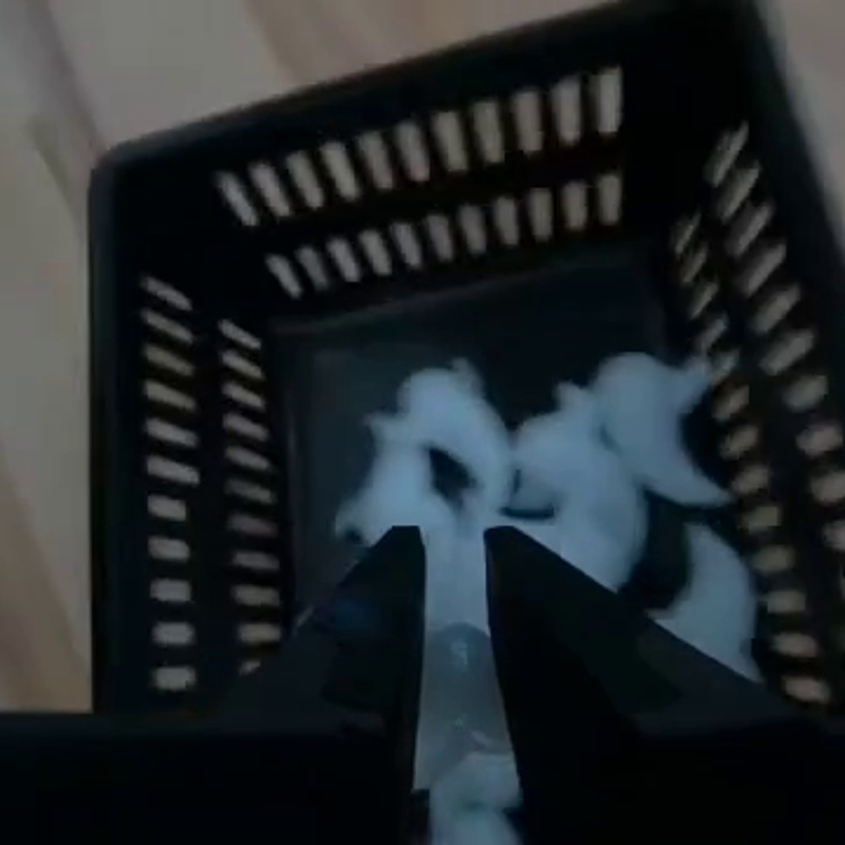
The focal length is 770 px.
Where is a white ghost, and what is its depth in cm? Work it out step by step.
Position in the image: (646, 390)
Opposite edges: (648, 358), (668, 498)
Apparent size = √((668 - 648)² + (498 - 358)²) = 141 px
Real size ≈ 2.6 cm
Depth = focal length · real size / apparent size = 770 · 2.6 / 141 = 14.2 cm
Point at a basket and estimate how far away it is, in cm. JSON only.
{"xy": [526, 203], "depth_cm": 15.4}
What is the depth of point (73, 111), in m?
0.22
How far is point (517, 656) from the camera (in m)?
0.09
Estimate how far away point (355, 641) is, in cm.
7.1
